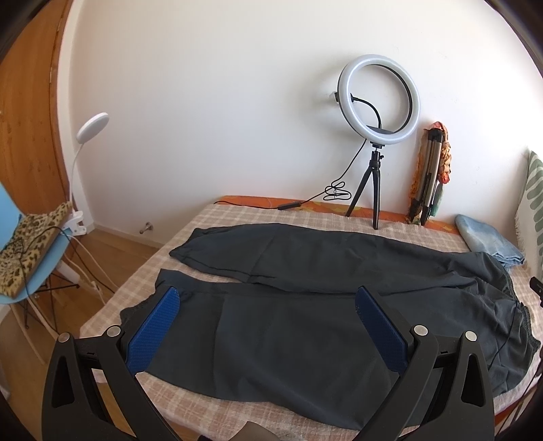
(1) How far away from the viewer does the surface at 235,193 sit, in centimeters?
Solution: 73.9 cm
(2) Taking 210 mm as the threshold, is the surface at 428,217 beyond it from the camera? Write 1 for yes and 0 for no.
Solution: 1
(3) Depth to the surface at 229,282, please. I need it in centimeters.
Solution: 36.3 cm
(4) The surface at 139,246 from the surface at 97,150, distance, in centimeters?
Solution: 63.7 cm
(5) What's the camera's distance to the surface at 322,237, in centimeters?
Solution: 46.3 cm
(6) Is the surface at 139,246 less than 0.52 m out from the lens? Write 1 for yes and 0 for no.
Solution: 0
